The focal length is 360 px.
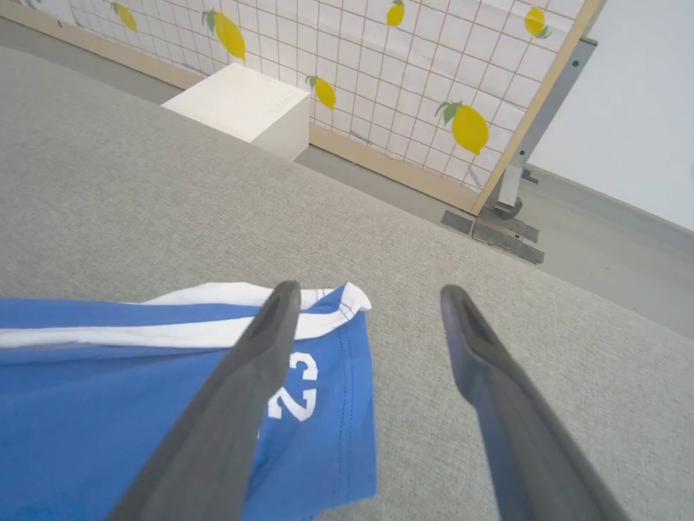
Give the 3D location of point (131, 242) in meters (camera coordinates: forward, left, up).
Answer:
(0.273, 0.163, 0.014)

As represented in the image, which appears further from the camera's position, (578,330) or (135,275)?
(578,330)

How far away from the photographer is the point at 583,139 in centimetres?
80.1

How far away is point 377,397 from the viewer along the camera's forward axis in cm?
22.8

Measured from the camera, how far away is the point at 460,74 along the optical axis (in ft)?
2.162

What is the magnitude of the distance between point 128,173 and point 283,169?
0.448 ft

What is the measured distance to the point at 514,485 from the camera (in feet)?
0.200

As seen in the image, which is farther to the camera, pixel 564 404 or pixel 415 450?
pixel 564 404

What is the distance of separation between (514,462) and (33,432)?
218mm

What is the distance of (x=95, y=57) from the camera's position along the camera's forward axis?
3.552ft

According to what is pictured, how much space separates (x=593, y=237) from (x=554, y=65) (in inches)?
18.44

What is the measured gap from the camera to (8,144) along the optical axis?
1.052 feet

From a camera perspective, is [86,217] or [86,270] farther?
[86,217]

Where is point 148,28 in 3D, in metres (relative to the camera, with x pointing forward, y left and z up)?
(0.923, 0.516, 0.605)

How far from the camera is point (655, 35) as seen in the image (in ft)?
2.024

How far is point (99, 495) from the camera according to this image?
0.162 metres

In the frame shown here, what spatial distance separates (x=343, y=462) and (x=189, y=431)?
154 mm
